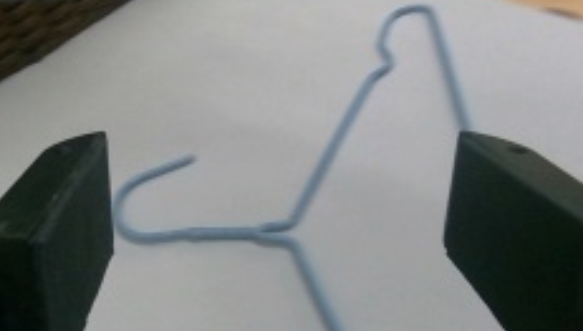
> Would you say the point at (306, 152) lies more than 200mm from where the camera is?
Yes.
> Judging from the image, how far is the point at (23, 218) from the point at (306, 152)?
259mm.
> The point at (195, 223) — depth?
292mm.
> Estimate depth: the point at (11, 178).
315mm.
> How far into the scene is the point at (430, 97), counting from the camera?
351mm.
